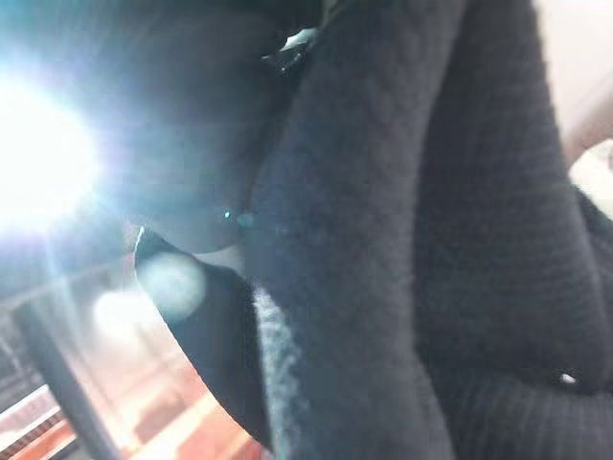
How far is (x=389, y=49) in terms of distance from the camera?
4.7 cm

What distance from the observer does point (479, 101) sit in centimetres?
4.9

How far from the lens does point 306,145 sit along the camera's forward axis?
0.050m

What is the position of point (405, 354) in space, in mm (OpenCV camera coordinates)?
(17, 17, 46)

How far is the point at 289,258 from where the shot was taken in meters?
0.051

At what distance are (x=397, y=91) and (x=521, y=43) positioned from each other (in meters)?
0.022

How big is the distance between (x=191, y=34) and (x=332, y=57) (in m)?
0.021

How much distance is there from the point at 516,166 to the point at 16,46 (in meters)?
0.078

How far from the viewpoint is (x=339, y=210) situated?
0.045 meters

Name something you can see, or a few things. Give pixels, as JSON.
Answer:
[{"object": "black knit", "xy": [402, 240]}]

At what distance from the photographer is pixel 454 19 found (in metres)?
0.050

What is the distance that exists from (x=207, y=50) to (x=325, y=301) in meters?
0.042

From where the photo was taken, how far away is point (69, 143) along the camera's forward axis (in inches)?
2.13

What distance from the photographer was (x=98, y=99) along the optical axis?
0.049 meters

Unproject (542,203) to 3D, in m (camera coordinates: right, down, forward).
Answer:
(0.039, -0.007, 0.048)
